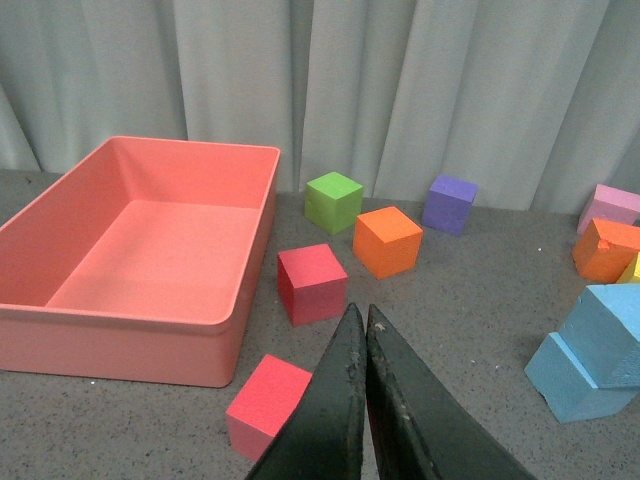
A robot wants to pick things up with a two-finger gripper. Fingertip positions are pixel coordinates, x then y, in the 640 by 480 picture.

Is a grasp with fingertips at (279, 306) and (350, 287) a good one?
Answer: Yes

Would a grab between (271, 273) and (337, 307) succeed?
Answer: No

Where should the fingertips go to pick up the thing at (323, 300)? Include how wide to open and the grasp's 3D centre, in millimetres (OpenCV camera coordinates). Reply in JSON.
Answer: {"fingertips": [[275, 304], [349, 283]], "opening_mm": 90, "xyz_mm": [-6, 52, 438]}

